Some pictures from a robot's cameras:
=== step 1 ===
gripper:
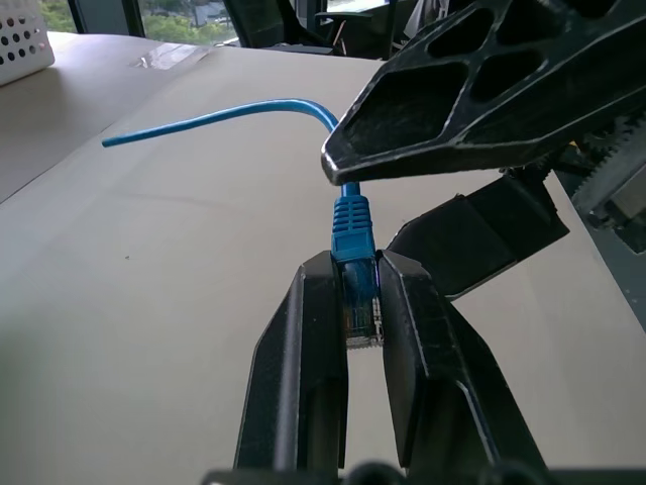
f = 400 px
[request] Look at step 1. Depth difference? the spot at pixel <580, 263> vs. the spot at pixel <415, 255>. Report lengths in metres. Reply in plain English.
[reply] Approximately 0.114 m.
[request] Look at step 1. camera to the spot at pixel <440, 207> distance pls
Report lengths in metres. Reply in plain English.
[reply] That's 0.130 m.
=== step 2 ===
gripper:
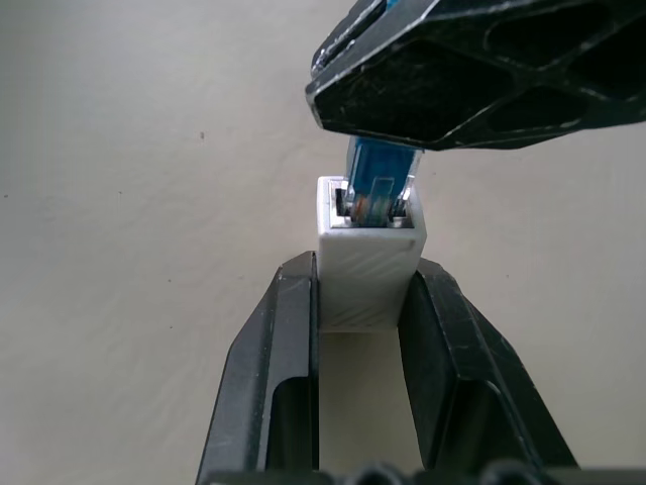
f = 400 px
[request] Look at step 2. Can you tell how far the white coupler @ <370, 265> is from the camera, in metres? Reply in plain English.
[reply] 0.078 m or so.
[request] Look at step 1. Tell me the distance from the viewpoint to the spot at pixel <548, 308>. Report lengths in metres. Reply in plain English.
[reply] Roughly 0.207 m.
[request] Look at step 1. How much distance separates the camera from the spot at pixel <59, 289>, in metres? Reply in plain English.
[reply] I'd say 0.204 m.
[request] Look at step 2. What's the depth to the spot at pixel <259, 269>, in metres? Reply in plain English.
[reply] That's 0.102 m.
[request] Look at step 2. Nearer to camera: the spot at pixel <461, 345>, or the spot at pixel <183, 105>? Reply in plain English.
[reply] The spot at pixel <461, 345>, it seems.
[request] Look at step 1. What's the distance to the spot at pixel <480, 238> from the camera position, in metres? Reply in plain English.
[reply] 0.123 m, roughly.
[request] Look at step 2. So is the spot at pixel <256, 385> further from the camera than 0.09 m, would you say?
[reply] No.
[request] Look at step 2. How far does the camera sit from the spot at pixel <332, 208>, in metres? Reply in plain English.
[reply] That's 0.077 m.
